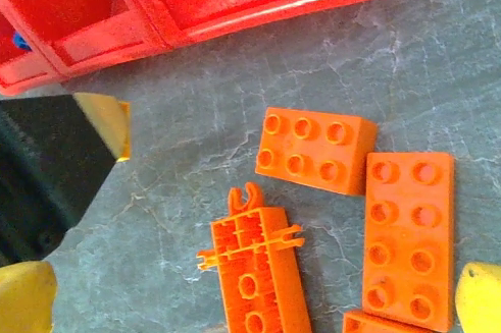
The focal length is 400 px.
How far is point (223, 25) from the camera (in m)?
0.20
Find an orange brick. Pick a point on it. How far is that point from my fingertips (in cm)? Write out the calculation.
Where the fingertips would meet: pixel (257, 281), depth ≈ 9.3 cm
Orange brick: pixel (409, 202), depth ≈ 15.1 cm
Forward = object depth - fingertip depth = 15.1 - 9.3 = 5.8 cm
Right of the fingertips ≈ 5.8 cm
Down from the fingertips ≈ -0.8 cm
Total distance = sqrt(forward^2 + right^2 + down^2) = sqrt(5.8^2 + 5.8^2 + (-0.8)^2) = 8.2 cm
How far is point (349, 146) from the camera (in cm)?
16.0
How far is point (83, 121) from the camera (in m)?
0.17
